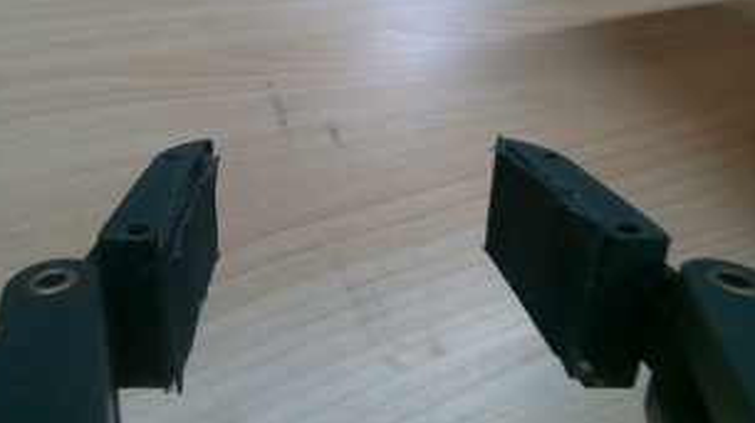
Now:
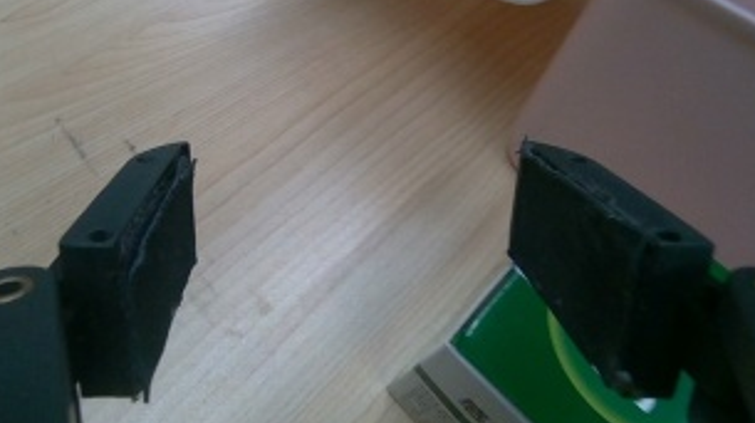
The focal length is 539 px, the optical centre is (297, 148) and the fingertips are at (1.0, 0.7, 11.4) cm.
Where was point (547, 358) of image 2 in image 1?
out of view
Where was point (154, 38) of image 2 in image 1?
[384, 41]
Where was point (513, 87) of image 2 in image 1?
out of view
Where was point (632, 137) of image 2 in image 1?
out of view
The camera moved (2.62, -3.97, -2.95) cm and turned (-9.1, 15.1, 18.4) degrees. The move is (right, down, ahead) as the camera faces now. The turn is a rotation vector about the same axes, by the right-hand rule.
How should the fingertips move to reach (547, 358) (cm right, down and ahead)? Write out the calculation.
Match in image 1: out of view, so can't triangulate
Estimated depth: about 14.7 cm
Right of the camera = (x - centre x) * depth / focal length = (547 - 297) * 14.7 / 539 = 6.8 cm
Down from the camera = (y - centre y) * depth / focal length = (358 - 148) * 14.7 / 539 = 5.7 cm
Offset = (right, down, depth) - fingertips = (6.8, 5.7, 14.7) - (1.0, 0.7, 11.4) = (5.8, 5.0, 3.3) cm
Between the fingers? no
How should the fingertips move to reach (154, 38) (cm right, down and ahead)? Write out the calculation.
Match in image 1: (384, 41)
Lens distortion: small
Without the rotation = (384, 41) rotated by (9.1, -15.1, -18.4) degrees = (189, -51)
Disparity in y = -51 - 38 = -89 px
Pixels from centre = -51 - 148 = -199 px
Depth = (focal length * move down - pixels from centre * move ahead) / disparity = (539 * (-3.97) - (-199) * (-2.95)) / (-89) = (-2139.83 - 587.05) / (-89) = -2726.88 / (-89) = 30.6 cm
Right of the camera = (x - centre x) * depth / focal length = (154 - 297) * 30.6 / 539 = -8.1 cm
Down from the camera = (y - centre y) * depth / focal length = (38 - 148) * 30.6 / 539 = -6.2 cm
Offset = (right, down, depth) - fingertips = (-8.1, -6.2, 30.6) - (1.0, 0.7, 11.4) = (-9.1, -6.9, 19.2) cm
Between the fingers? no
